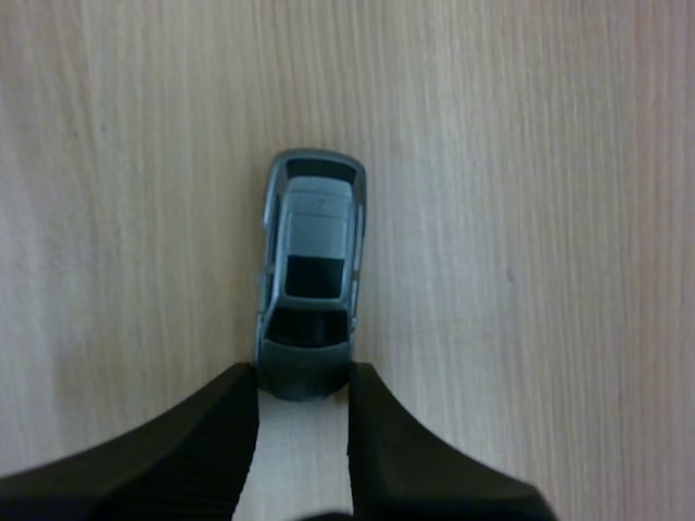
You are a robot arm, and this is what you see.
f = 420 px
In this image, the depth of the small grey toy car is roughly eleven centimetres.
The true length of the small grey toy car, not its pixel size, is seven centimetres.
